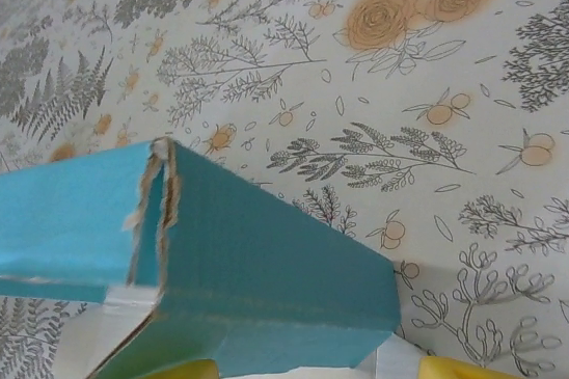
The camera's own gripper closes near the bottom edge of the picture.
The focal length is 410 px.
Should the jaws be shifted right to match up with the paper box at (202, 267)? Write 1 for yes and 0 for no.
0
